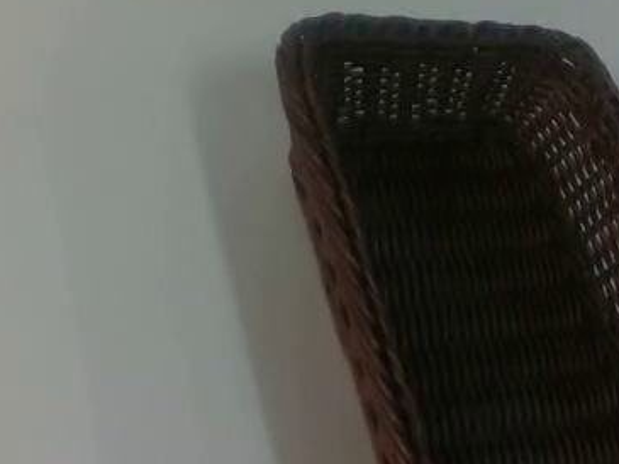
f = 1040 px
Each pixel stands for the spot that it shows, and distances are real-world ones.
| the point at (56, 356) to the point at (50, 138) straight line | 11.6 centimeters |
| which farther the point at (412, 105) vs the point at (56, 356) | the point at (412, 105) |
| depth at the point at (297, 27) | 49.6 centimeters |
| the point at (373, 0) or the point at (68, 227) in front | the point at (68, 227) |
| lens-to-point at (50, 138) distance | 49.8 centimeters |
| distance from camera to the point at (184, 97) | 54.0 centimeters |
